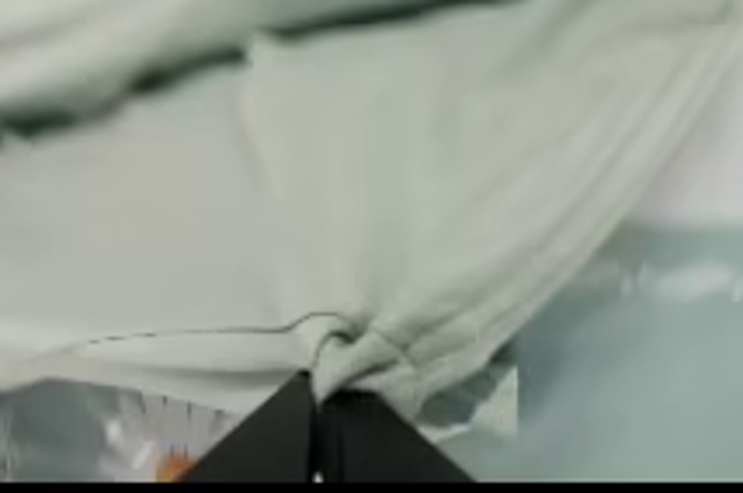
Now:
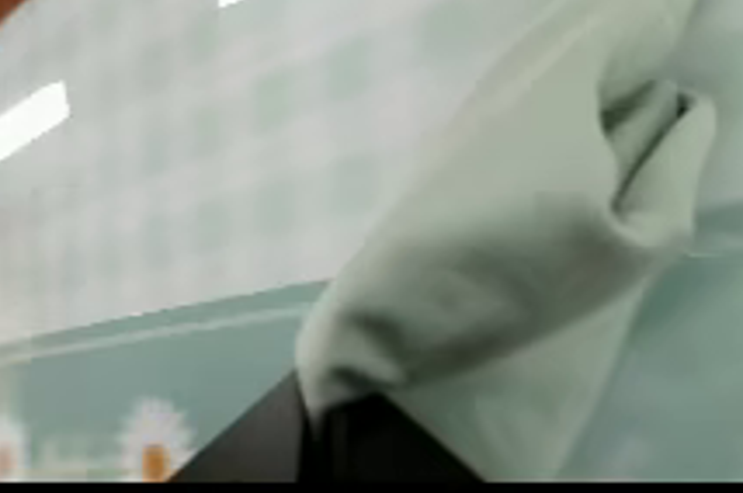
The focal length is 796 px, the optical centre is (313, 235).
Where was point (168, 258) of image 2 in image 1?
out of view
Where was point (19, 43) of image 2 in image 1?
out of view
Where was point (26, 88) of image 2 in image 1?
out of view
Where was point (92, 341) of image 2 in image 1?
out of view
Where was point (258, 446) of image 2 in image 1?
on the gripper
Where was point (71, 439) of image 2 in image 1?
out of view
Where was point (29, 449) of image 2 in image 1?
out of view
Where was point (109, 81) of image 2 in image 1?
out of view
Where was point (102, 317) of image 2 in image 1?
out of view
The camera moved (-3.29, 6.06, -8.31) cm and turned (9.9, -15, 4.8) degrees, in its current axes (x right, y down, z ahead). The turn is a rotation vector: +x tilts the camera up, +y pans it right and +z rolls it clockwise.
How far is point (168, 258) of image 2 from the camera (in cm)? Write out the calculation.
Same point in image 1: out of view, so can't triangulate
Depth ≈ 67.7 cm
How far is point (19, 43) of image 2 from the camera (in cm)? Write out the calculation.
Same point in image 1: out of view, so can't triangulate
Depth ≈ 90.3 cm
